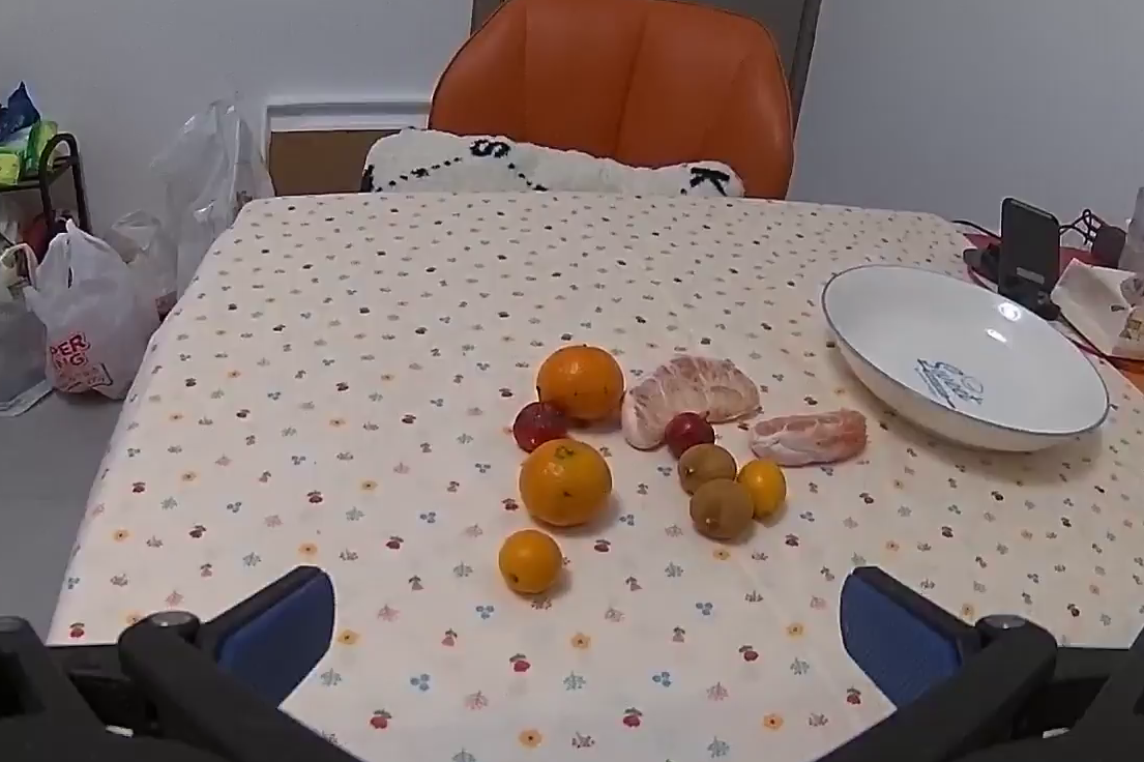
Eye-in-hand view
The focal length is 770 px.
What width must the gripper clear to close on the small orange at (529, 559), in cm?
Around 2.5 centimetres.
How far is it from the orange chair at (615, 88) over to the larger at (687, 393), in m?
Around 0.703 metres.
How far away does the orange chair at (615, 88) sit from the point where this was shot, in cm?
Around 98.1 centimetres.
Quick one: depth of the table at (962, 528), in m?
Around 0.360 metres.
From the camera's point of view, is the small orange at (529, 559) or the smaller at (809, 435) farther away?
The smaller.
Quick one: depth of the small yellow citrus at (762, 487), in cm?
Around 34.8 centimetres.
